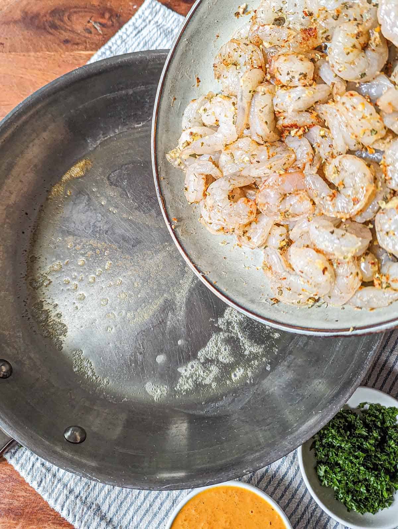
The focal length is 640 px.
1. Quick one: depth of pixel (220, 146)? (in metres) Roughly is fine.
About 0.51 metres
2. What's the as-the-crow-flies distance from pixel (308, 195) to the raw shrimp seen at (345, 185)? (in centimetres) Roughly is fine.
About 3 centimetres
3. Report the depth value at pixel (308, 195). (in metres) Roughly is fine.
About 0.48 metres
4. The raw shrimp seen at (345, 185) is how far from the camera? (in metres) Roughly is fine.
About 0.45 metres
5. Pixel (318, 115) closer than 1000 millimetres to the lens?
Yep
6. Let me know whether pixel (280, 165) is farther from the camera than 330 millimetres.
Yep
